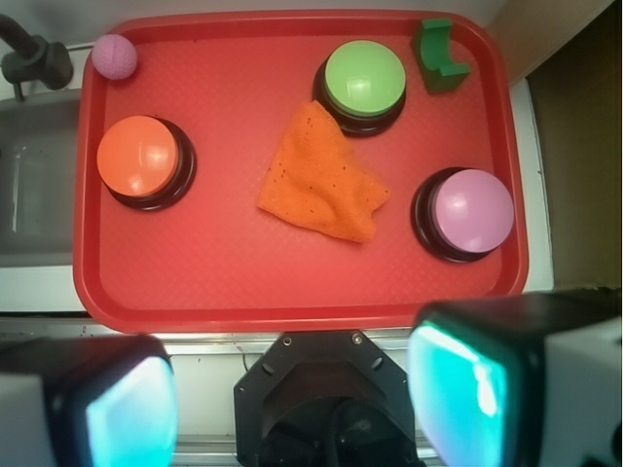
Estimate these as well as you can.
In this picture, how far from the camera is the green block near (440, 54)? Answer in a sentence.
Seen from the camera, the green block near (440, 54) lies at a depth of 29.2 centimeters.
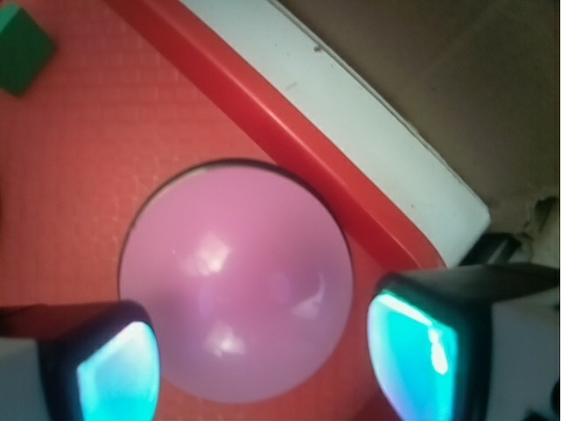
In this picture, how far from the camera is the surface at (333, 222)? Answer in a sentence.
Seen from the camera, the surface at (333, 222) lies at a depth of 8.7 centimeters.
